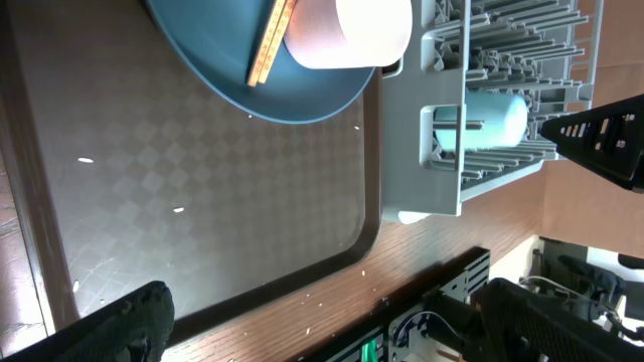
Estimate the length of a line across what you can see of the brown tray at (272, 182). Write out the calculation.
True size ≈ 29.9 cm
Edge pixels: (8, 171), (378, 171)
Size in pixels = 378 − 8 = 370 px
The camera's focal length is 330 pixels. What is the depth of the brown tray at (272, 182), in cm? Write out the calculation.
Distance from the camera = focal length × true size / size in pixels = 330 × 29.9 / 370 = 26.7 cm
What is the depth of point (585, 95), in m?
0.61
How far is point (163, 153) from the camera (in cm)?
23.0
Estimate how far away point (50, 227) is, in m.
0.19
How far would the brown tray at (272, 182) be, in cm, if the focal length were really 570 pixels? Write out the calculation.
Distance from the camera = focal length × true size / size in pixels = 570 × 29.9 / 370 = 46.1 cm
